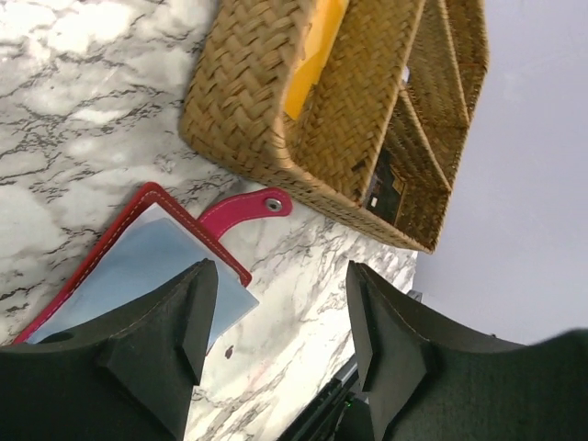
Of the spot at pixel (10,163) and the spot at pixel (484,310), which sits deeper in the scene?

the spot at pixel (484,310)

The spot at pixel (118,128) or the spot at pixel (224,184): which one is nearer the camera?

the spot at pixel (118,128)

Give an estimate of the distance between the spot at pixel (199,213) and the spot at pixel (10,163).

~9 centimetres

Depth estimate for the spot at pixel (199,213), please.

~20 centimetres

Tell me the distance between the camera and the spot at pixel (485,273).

~60 centimetres

